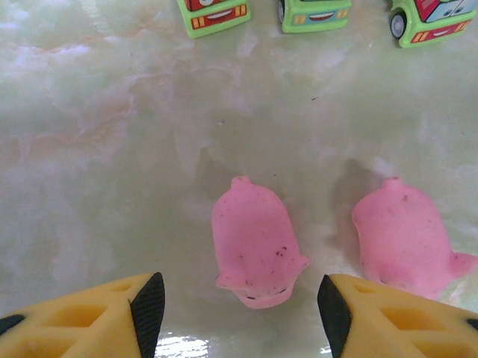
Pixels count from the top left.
Q1. How much do the fingers need to go left or right to get in line with the small pink plastic pig at [261, 262]?
A1. To be in line with the small pink plastic pig at [261, 262], the fingertips should slide 0.007 meters to the right.

Q2. What distance separates the small pink plastic pig at [261, 262] from the camera?
A2. The small pink plastic pig at [261, 262] appears at a camera distance of 0.100 meters.

